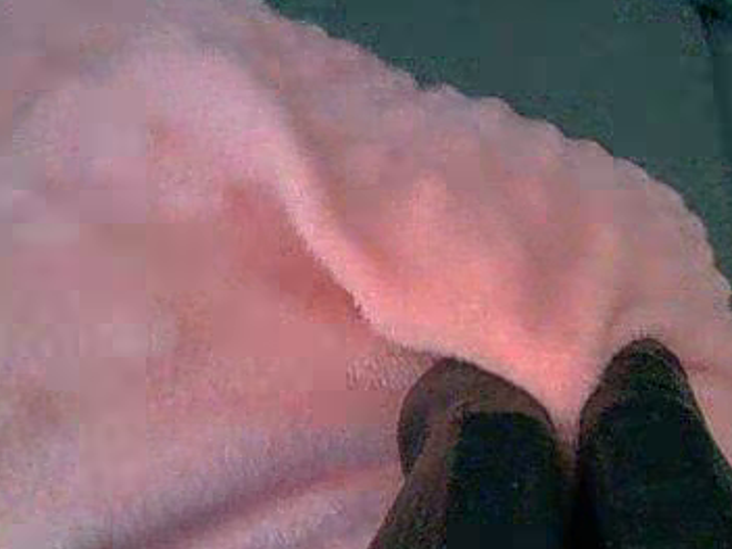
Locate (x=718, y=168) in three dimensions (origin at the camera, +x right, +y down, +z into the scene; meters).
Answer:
(0.162, -0.049, 0.370)

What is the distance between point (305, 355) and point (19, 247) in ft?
0.13

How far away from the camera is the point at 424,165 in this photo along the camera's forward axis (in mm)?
117

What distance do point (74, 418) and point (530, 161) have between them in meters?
0.07

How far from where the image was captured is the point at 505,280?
0.09 m

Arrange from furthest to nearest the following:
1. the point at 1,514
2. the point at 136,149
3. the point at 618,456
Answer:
the point at 136,149 > the point at 1,514 > the point at 618,456

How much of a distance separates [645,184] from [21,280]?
91 mm

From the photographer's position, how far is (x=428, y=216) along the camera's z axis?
0.10m

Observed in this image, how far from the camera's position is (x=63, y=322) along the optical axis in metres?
0.11

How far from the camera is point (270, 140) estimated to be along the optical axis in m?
0.12

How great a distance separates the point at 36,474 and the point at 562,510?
0.06 metres

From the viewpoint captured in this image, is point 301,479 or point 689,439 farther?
point 301,479

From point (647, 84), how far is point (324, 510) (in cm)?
34.7

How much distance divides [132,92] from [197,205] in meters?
0.03

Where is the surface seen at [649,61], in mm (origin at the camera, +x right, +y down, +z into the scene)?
(140, -105, 402)

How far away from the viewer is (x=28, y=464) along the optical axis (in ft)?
0.32

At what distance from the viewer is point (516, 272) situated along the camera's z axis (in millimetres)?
96

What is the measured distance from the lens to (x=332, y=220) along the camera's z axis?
0.10m

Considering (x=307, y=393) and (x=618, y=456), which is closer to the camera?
(x=618, y=456)

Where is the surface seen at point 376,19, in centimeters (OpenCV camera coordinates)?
(0.6, -10.9, 36.9)

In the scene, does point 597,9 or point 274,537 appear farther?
point 597,9

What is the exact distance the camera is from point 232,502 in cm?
9.9

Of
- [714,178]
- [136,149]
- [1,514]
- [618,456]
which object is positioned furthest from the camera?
[714,178]
